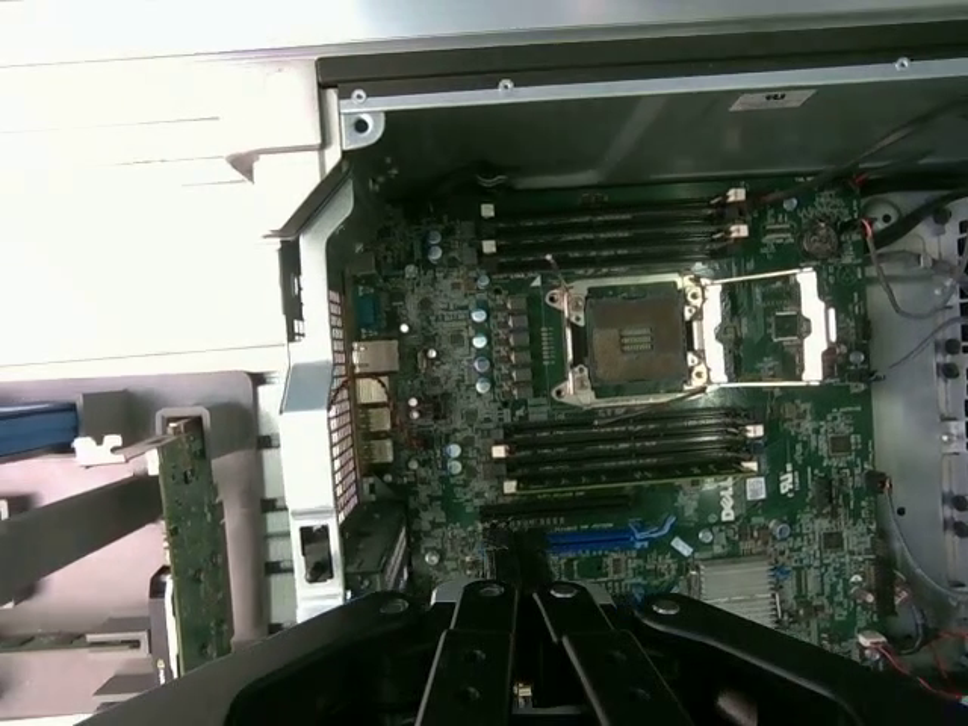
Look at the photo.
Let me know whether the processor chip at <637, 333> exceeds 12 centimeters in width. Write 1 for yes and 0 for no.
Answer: 0
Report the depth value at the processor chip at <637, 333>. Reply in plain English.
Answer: 35.0 centimeters from the camera.
